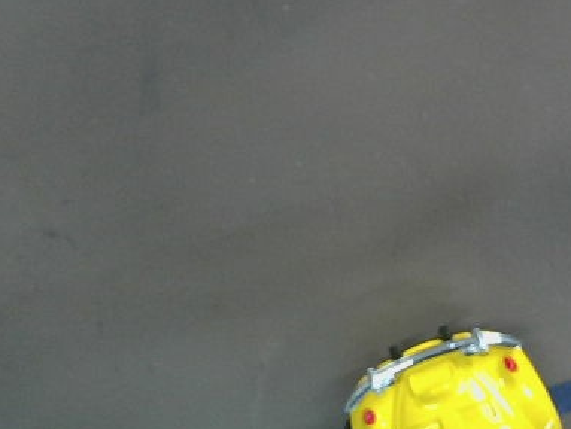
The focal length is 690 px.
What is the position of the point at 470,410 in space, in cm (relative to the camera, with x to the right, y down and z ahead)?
(3.9, 4.2, 14.2)

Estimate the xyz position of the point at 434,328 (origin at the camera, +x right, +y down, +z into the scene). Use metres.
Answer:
(0.035, 0.027, 0.159)

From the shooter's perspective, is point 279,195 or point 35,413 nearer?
point 279,195

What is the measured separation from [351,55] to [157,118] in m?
0.039

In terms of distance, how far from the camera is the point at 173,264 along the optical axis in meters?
0.150

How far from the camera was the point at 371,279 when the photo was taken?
15.3cm

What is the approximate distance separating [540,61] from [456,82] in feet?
0.056

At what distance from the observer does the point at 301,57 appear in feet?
0.435

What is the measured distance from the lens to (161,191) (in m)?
0.143

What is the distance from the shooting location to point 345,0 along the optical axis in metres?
0.129

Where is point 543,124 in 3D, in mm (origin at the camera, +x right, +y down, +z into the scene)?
(53, -19, 139)

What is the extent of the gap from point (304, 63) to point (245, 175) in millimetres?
25

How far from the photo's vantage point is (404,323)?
15.8cm

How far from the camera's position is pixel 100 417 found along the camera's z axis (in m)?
0.166

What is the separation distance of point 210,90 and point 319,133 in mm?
22

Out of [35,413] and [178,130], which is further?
[35,413]

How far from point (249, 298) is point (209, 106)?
4.4 centimetres

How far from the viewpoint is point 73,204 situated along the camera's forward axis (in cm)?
14.4

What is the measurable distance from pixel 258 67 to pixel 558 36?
58 mm

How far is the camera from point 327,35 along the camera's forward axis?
0.131 m
